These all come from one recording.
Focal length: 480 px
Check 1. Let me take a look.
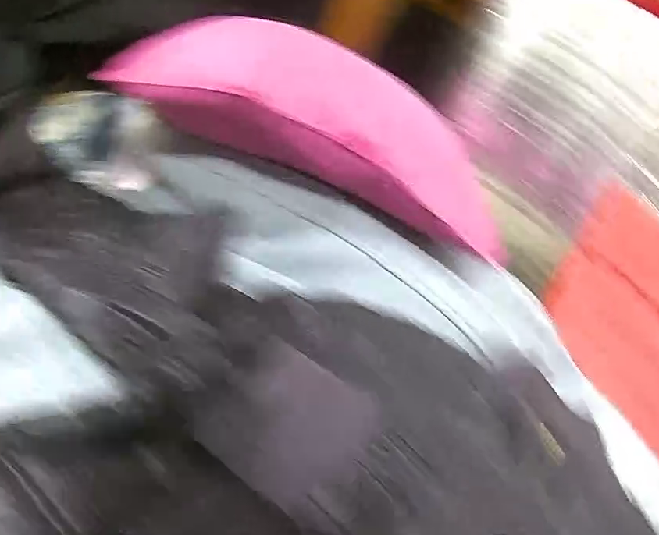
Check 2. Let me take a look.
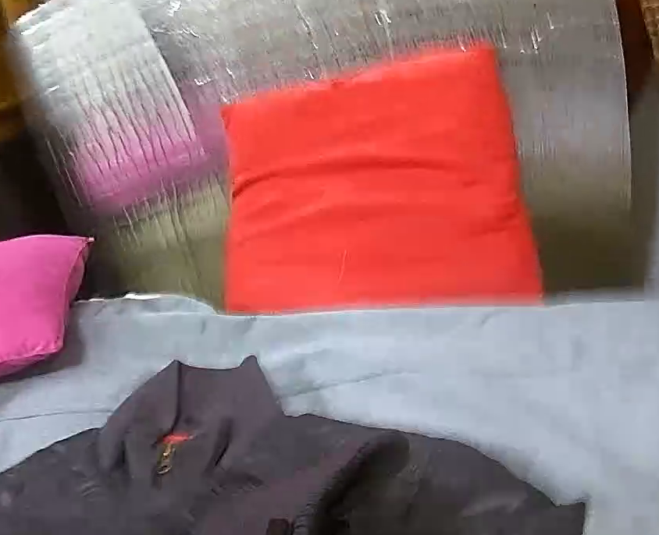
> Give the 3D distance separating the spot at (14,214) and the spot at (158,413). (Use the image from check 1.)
approximately 28.0 centimetres
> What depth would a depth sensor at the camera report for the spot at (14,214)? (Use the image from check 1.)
approximately 37.6 centimetres
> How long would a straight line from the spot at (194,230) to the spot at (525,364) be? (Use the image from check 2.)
approximately 68.7 centimetres
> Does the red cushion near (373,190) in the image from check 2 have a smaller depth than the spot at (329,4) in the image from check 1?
yes
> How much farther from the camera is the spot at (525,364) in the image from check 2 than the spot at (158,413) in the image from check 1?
15.9 centimetres
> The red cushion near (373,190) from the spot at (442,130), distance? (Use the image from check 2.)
approximately 12.9 centimetres
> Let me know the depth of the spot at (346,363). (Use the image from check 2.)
approximately 44.6 centimetres
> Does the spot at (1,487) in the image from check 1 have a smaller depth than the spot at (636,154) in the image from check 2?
yes
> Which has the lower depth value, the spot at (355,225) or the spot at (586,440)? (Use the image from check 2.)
the spot at (586,440)
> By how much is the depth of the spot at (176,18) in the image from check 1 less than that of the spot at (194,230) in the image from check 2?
42.9 centimetres
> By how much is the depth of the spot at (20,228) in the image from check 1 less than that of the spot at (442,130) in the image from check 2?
26.3 centimetres
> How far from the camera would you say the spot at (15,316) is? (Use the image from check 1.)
approximately 27.4 centimetres
